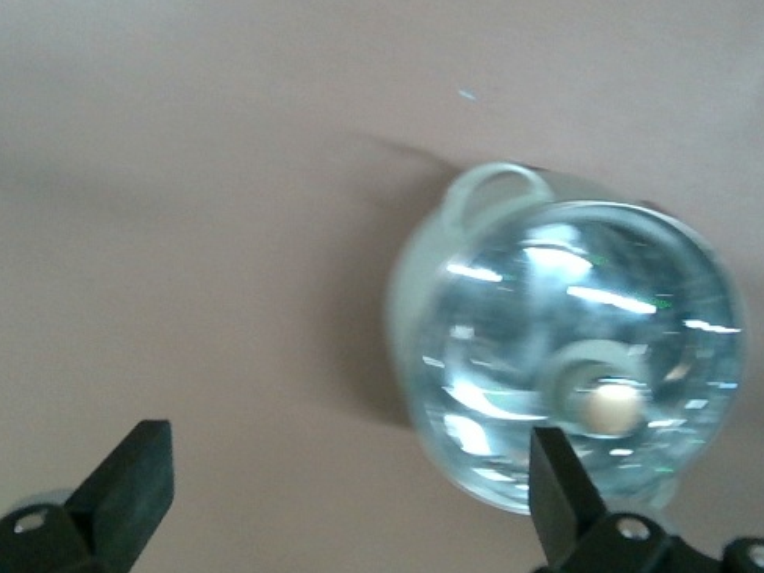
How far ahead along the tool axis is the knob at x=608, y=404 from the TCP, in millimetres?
210 millimetres
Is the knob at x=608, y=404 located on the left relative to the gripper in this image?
No
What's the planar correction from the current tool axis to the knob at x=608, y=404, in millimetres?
147 millimetres right / 67 millimetres down
